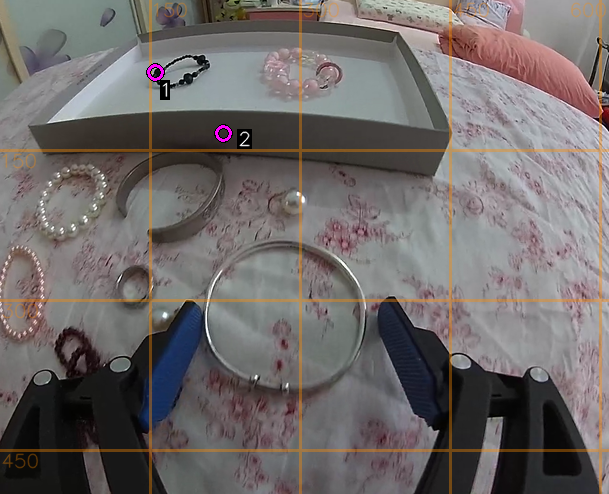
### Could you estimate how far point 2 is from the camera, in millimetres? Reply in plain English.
Depth: 156 mm.

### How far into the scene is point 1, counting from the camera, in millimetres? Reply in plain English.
I'd say 230 mm.

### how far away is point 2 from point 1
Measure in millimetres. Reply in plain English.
Just about 165 mm.

